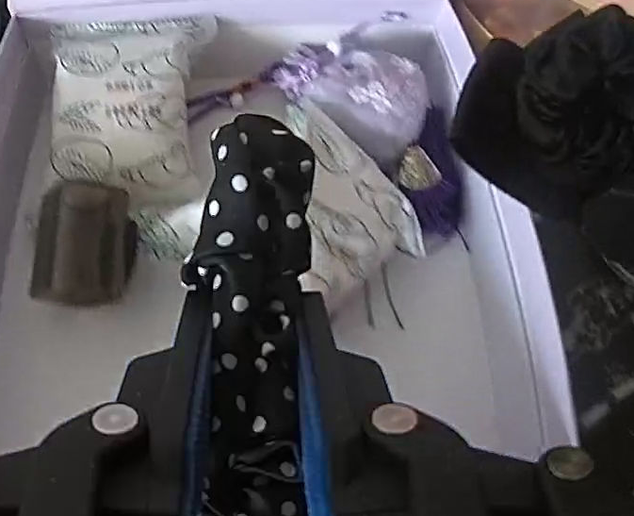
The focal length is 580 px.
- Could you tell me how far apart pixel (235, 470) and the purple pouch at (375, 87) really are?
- 8.4 inches
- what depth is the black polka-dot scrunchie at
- 4.6 inches
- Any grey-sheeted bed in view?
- no
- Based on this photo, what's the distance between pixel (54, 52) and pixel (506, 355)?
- 10.6 inches
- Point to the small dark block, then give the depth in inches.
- (82, 241), 8.7 inches
